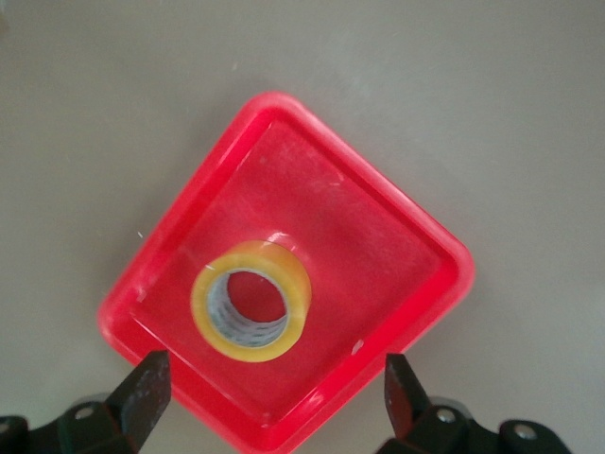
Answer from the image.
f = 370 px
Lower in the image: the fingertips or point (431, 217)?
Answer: the fingertips
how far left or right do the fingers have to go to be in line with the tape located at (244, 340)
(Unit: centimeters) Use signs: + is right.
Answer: -4.8
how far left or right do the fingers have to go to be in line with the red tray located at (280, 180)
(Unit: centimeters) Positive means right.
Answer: -1.1
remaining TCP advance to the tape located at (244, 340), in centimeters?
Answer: 19.4
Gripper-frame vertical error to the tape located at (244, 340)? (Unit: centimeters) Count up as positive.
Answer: -7.4
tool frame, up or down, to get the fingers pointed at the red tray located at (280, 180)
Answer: up
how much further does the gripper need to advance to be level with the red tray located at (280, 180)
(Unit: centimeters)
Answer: 21.1
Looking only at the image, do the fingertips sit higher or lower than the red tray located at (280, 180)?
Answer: lower
